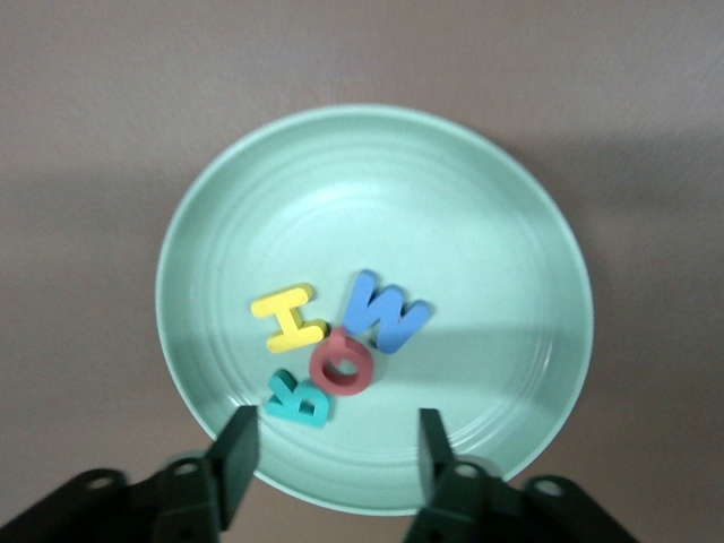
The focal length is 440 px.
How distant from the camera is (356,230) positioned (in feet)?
0.689

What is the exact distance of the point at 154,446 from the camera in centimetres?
27.2

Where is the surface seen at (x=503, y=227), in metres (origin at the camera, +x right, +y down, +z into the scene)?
(0.062, -0.022, 0.195)

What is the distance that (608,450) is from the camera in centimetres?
22.8

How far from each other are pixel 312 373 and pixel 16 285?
184 mm

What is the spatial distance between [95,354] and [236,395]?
0.095 metres

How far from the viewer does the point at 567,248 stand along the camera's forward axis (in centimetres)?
17.8

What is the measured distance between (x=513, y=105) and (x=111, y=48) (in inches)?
7.44

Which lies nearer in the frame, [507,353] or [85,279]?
[507,353]

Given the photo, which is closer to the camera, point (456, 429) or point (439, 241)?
point (439, 241)

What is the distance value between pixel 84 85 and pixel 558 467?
31.4 centimetres

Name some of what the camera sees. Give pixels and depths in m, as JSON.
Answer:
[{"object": "mint green plate", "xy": [475, 215], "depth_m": 0.198}]

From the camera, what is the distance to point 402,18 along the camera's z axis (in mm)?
186

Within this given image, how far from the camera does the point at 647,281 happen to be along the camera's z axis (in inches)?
7.93

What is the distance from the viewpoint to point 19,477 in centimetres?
29.7

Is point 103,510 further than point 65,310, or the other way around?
point 65,310

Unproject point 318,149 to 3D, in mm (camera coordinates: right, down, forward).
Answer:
(-21, -56, 195)

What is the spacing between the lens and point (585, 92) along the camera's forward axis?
0.184m
